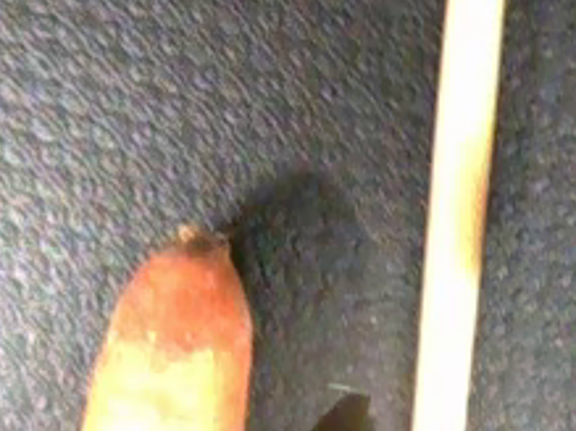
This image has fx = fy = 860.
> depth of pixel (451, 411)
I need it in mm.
125 millimetres
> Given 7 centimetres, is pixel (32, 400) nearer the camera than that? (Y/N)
N
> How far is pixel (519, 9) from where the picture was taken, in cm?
10.9 centimetres
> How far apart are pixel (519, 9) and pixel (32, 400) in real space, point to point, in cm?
9.8 centimetres
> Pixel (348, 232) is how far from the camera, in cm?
12.6 centimetres
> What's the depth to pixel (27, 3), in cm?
12.7 centimetres
